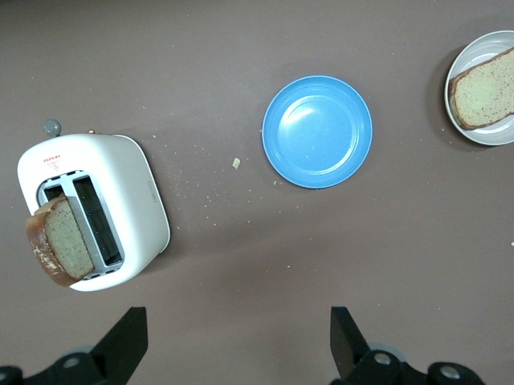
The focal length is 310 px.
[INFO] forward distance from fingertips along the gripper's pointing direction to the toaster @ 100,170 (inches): 10.2
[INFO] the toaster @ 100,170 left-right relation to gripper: left
